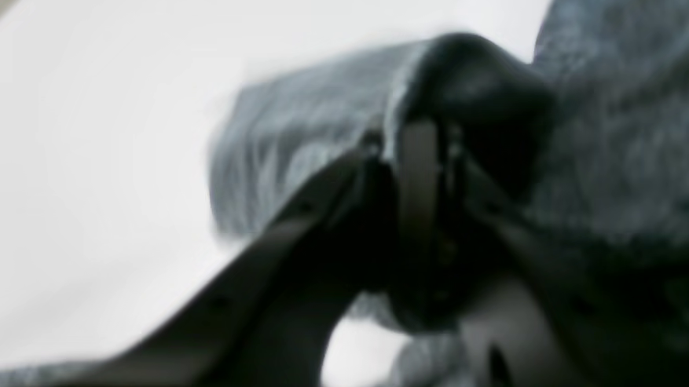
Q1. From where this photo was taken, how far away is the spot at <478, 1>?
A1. roughly 7.7 inches

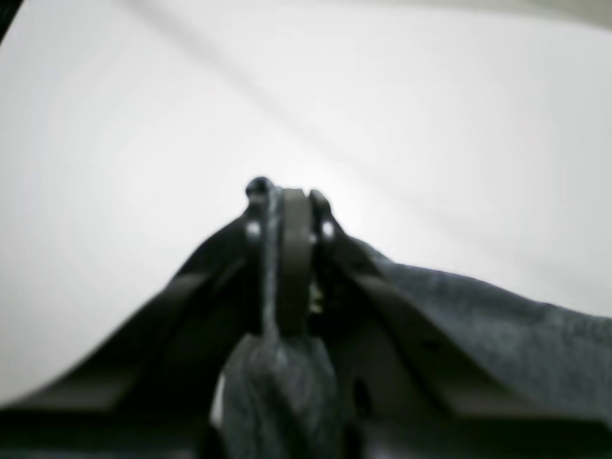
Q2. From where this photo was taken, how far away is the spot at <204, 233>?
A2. roughly 9.4 inches

